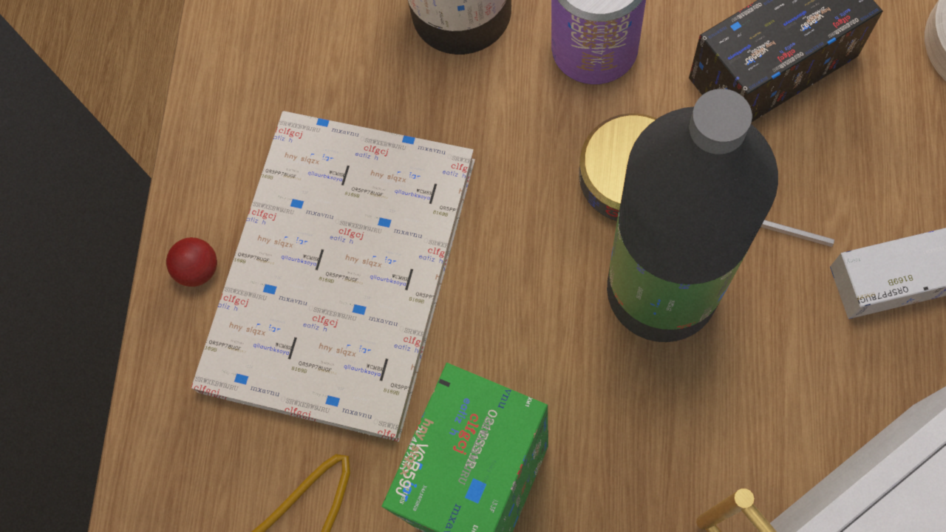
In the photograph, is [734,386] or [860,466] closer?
[860,466]

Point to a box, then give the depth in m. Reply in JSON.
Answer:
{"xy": [781, 48], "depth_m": 0.825}

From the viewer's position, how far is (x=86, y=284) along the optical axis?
1.397 m

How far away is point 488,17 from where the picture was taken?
0.882 m

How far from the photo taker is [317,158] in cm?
88.1

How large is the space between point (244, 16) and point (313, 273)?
26.1cm

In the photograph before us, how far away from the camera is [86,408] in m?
1.415

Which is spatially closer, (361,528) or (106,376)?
(361,528)

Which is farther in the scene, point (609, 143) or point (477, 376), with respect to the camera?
point (609, 143)

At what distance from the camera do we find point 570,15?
814 millimetres

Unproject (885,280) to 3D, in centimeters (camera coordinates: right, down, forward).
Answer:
(30.8, 1.1, 80.1)

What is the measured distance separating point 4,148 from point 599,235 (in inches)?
27.55

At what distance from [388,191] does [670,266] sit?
28.8 cm

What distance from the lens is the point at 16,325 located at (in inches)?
48.16

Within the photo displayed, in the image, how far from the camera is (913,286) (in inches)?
31.43

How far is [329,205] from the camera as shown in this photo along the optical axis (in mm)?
867

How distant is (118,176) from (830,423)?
1.041 meters

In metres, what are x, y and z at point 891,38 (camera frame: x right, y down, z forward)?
(0.352, -0.191, 0.901)
